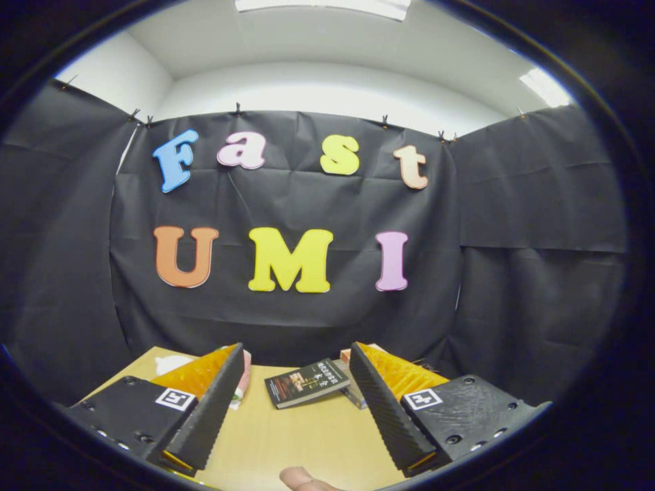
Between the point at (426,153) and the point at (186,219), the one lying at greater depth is the point at (426,153).
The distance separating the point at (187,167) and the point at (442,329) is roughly 168.6 cm.
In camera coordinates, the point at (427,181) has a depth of 109.2 cm.
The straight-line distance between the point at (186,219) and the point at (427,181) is 126.4 cm.
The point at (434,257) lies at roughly 105.7 cm from the camera.
